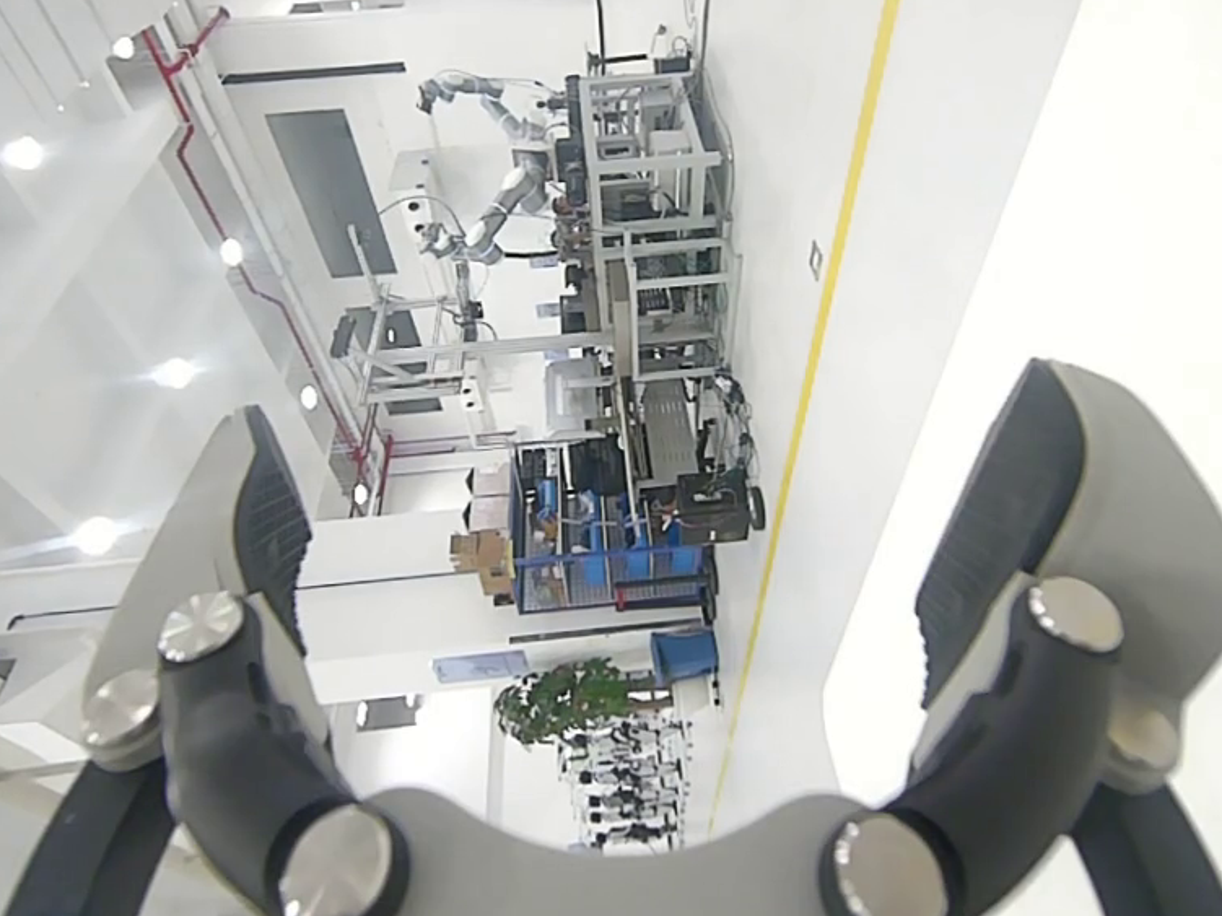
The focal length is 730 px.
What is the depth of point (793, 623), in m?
3.540
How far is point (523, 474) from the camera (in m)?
6.202
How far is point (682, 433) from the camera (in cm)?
470.8
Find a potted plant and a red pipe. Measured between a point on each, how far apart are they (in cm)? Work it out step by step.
Potted plant: at (565, 697), depth: about 618.7 cm
Red pipe: at (179, 62), depth: about 565.5 cm
Gap across the image: about 601.0 cm
Depth gap = 618.7 - 565.5 = 53.2 cm
Distance = sqrt(gap across the image^2 + depth gap^2) = sqrt(601.0^2 + 53.2^2) = 603.4 cm
